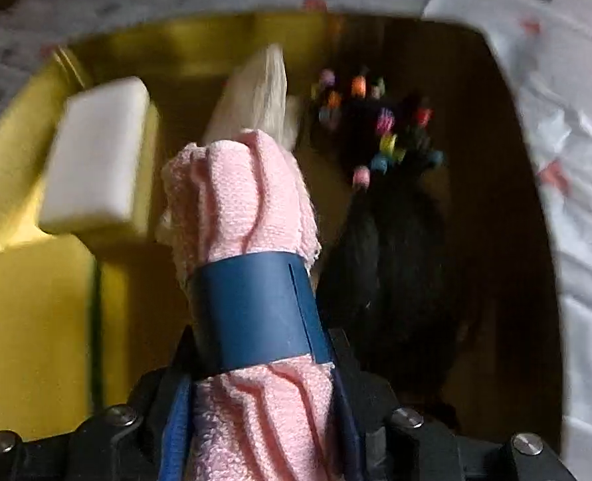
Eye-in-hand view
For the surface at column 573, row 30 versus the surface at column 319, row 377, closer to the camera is the surface at column 319, row 377.
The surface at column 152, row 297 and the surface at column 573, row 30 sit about 16.1 inches from each other.
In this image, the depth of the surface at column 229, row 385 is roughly 3.4 inches.
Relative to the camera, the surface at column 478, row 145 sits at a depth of 7.4 inches.
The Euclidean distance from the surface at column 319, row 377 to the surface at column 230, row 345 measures 0.9 inches.
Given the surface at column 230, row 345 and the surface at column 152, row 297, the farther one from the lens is the surface at column 152, row 297.
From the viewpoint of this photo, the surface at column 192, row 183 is 4.2 inches away.
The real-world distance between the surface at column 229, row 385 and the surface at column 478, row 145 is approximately 6.6 inches.
